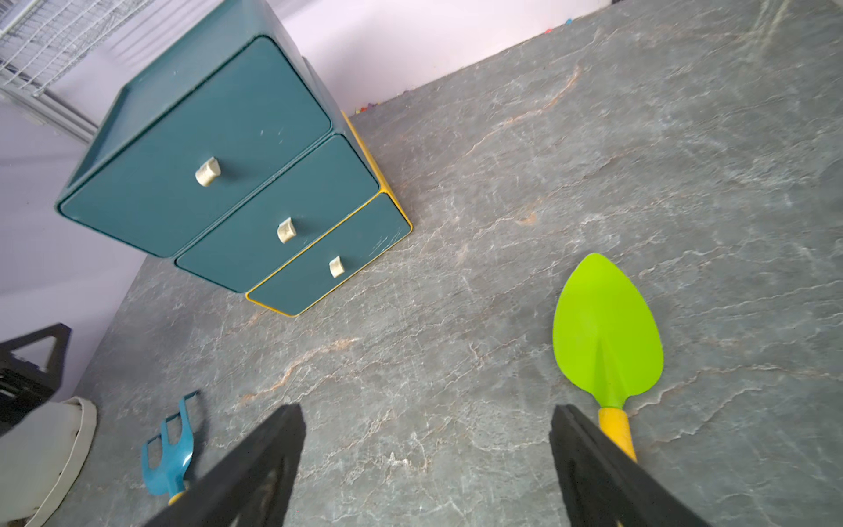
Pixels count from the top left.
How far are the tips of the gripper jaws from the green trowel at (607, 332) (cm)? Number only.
19.7
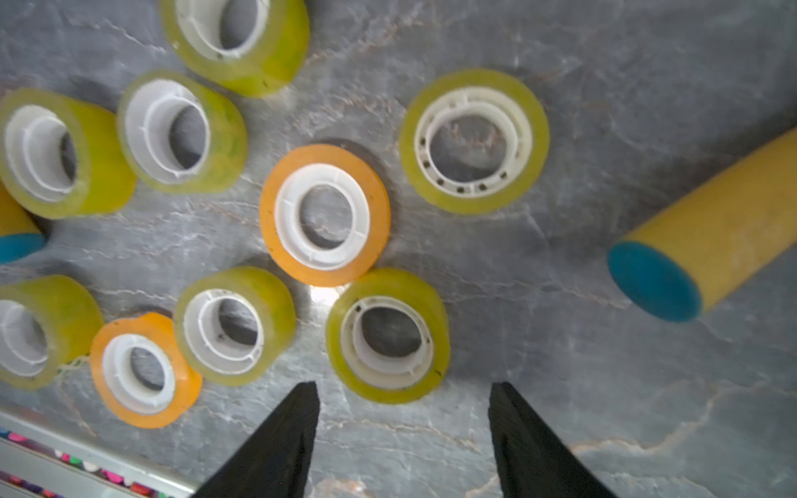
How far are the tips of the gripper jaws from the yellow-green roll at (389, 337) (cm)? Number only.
3.2
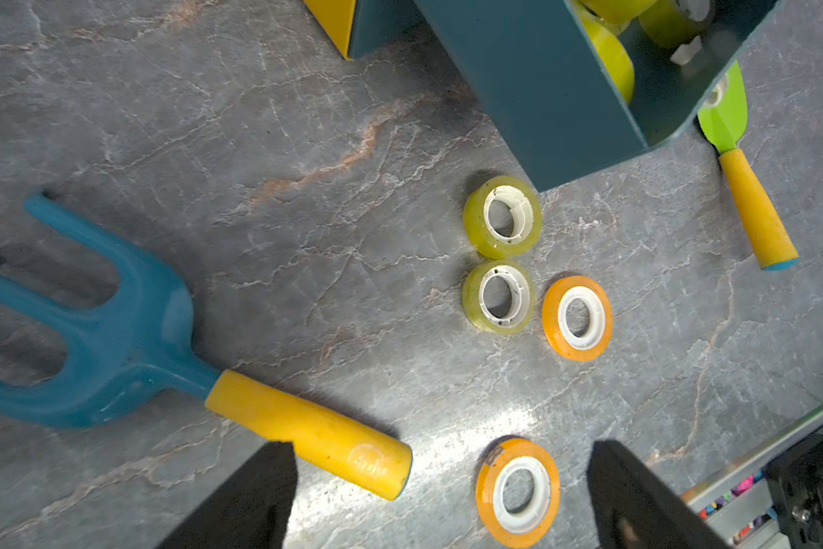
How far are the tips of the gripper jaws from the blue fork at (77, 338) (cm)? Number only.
15.7
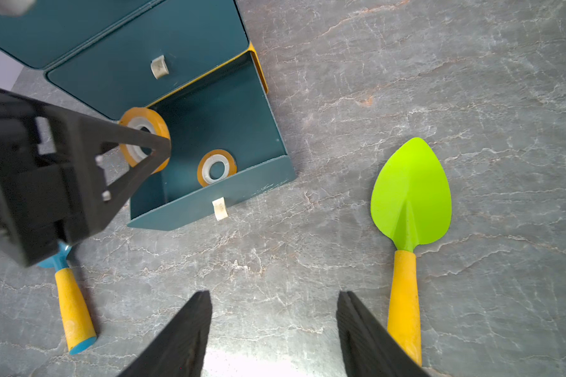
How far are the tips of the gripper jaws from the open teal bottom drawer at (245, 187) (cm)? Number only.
15.1
